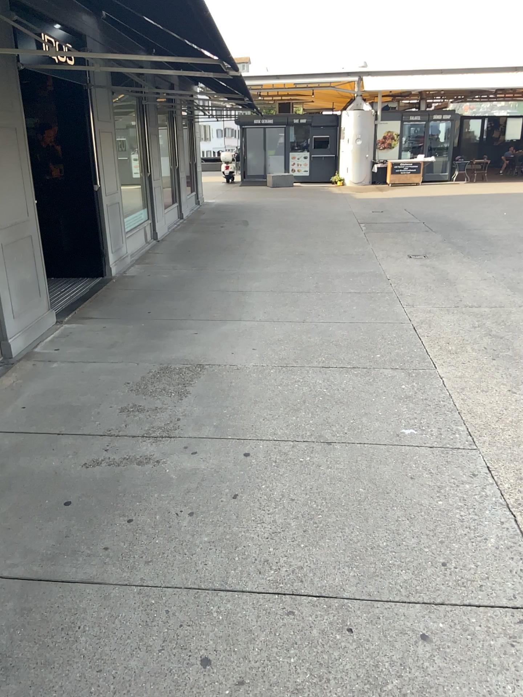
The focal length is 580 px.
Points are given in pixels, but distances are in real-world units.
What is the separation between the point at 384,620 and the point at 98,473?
1.56m

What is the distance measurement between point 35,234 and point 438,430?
3.55 metres

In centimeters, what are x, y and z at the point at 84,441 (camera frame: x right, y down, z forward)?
(-98, 56, 323)

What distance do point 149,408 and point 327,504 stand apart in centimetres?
144

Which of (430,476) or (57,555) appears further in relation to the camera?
(430,476)

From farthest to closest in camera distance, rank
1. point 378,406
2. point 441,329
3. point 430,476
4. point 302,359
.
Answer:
point 441,329 > point 302,359 > point 378,406 > point 430,476

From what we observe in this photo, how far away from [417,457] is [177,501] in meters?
1.26

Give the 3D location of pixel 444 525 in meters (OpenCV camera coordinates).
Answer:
(0.78, 0.79, 2.48)

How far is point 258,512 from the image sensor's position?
2.58m

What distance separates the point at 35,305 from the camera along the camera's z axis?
4.75 metres

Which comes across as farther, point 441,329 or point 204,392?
point 441,329

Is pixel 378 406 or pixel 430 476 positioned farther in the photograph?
pixel 378 406

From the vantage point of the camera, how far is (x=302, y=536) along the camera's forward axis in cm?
242

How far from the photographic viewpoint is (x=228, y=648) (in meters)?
1.87

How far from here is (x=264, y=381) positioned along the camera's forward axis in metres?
4.01

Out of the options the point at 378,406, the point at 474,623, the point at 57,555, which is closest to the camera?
the point at 474,623

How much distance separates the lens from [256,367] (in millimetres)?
4238

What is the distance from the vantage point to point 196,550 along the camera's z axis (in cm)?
233

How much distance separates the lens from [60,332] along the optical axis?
4.96 metres

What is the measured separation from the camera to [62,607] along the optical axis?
205 centimetres

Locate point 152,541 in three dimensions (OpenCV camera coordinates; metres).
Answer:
(-0.44, 0.82, 2.38)

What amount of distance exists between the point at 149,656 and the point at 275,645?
15.8 inches

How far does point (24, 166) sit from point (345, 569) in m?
4.05
